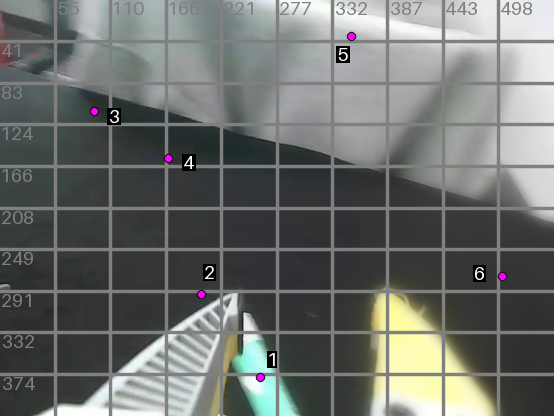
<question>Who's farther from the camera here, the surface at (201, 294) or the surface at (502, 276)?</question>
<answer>The surface at (502, 276).</answer>
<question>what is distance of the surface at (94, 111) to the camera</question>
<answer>40.1 centimetres.</answer>
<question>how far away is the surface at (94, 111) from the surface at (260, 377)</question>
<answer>31.1 centimetres.</answer>
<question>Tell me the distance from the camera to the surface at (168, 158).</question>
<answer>37.3 centimetres.</answer>
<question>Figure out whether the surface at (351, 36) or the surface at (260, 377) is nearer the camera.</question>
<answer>The surface at (260, 377).</answer>
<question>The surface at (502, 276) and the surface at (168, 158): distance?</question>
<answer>32.4 centimetres.</answer>
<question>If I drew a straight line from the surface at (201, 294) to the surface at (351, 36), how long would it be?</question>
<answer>28.7 centimetres.</answer>
